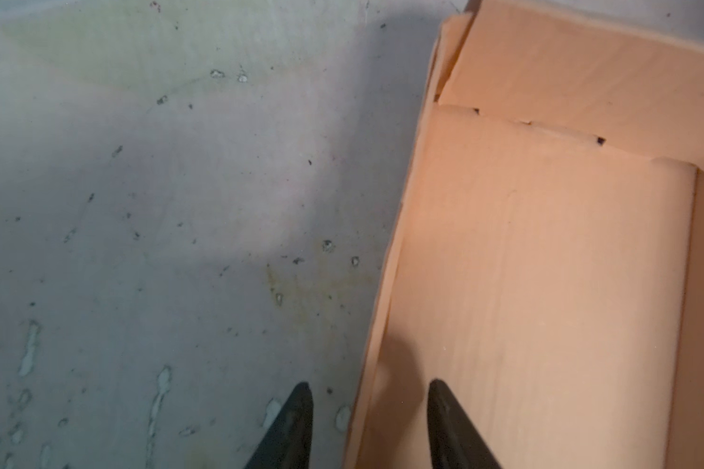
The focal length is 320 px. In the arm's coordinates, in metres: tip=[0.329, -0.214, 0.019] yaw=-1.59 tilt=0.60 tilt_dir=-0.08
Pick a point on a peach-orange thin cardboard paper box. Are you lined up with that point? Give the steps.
Peach-orange thin cardboard paper box: pixel (539, 270)
Spot straight below the gripper: (365, 396)
Gap right in the image ≈ 0.060 m
Gap up in the image ≈ 0.033 m
Image right, in the arm's axes = (cos(yaw), sin(yaw)) = (cos(-1.59), sin(-1.59)) = (-0.019, -1.000)
Image up, in the arm's axes = (-sin(yaw), cos(yaw)) = (1.000, -0.019)
Move = gap right × image right + gap up × image up = 0.060 × (-0.019, -1.000) + 0.033 × (1.000, -0.019) = (0.032, -0.061) m
New position = tip + move = (0.329, -0.214) + (0.032, -0.061) = (0.361, -0.275) m
Length of the move = √(0.032² + (-0.061)²) = 0.069 m
Lined up (within 0.02 m)? 0.069 ≥ 0.02, so no
